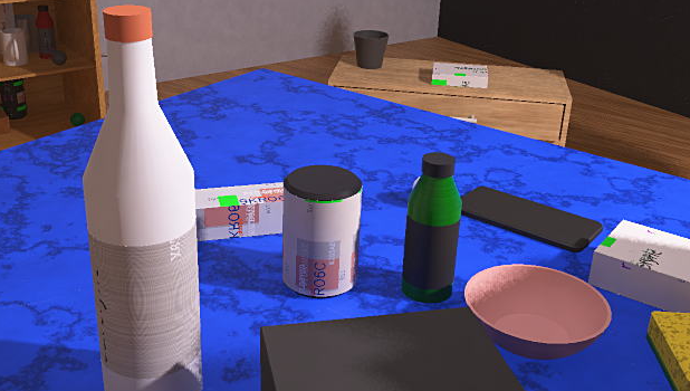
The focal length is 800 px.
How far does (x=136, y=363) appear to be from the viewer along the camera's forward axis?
578 millimetres

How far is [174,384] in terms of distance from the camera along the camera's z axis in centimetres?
59.6

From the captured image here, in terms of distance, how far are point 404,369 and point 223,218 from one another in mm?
369

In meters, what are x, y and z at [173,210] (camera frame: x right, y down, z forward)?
(-0.116, 0.010, 0.539)

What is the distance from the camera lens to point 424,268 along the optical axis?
29.44 inches

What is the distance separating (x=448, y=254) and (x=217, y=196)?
26.7 centimetres

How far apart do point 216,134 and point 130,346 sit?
59.7 centimetres

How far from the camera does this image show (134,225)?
0.530 meters

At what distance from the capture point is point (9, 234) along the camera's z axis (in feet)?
2.791

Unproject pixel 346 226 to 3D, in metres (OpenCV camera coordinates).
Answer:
(0.002, 0.028, 0.734)

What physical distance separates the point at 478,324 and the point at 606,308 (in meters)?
0.170

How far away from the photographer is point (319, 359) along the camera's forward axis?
53.8 cm

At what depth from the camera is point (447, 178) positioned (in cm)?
72.3

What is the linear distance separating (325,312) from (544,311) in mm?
202

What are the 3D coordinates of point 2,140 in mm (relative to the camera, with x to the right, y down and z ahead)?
(-988, -159, 2284)

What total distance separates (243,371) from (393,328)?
0.154 meters

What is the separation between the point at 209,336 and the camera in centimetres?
70.0

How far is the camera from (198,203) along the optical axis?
844 mm
